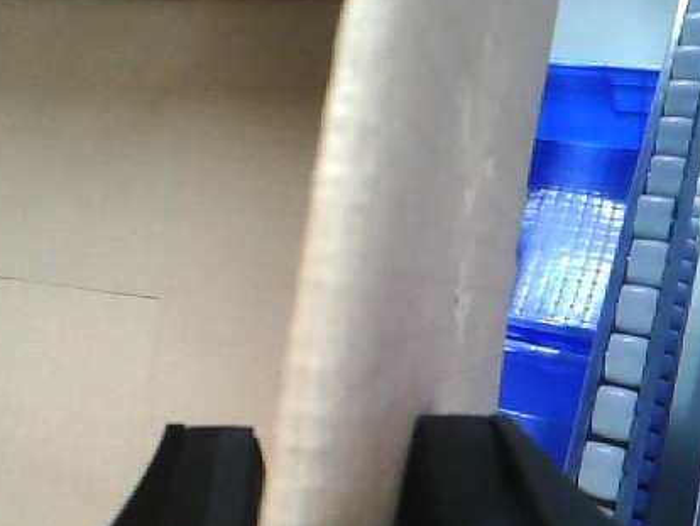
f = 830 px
Comparing pixel x=526, y=34 and pixel x=16, y=359, the more distant object is pixel x=16, y=359.
Of the two, pixel x=16, y=185 and pixel x=656, y=295, the farther is pixel x=656, y=295.
In this image, the depth of pixel x=54, y=484 is roughly 34.8 cm.
Between pixel x=322, y=393 and pixel x=44, y=251, the object deeper in the scene is pixel x=44, y=251.
Between pixel x=16, y=359 and pixel x=322, y=393, the distance is 31.6 cm.
